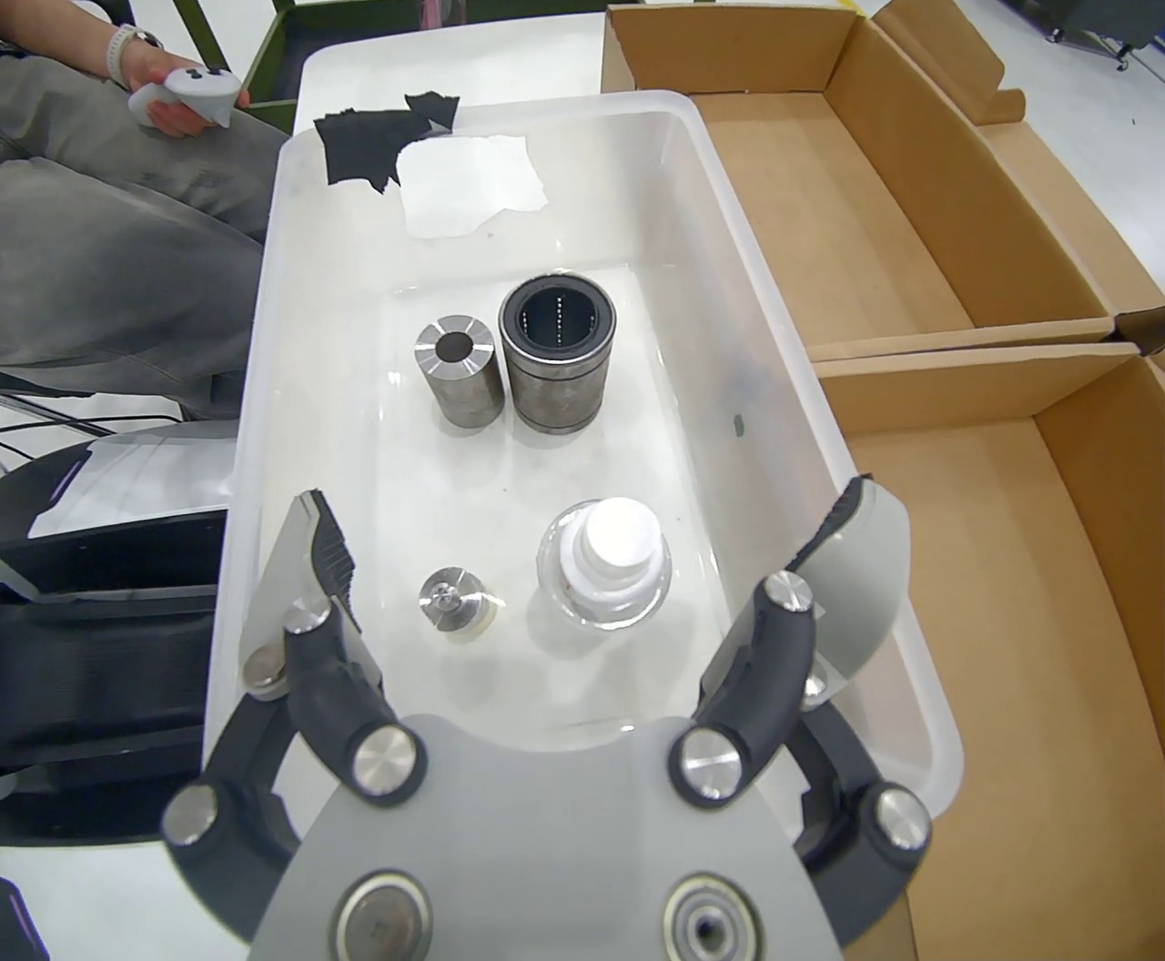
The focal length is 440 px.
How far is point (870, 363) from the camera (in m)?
0.185
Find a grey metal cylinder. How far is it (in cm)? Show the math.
Pixel: (455, 351)
Edge pixels: (439, 320), (490, 421)
Span in pixels = √((490 - 439)² + (421 - 320)²) = 113 px
Real span ≈ 5.9 cm
Distance from the camera = focal length · real span / span in pixels = 440 · 5.9 / 113 = 23.0 cm
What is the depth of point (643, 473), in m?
0.241
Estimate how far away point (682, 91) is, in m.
0.357
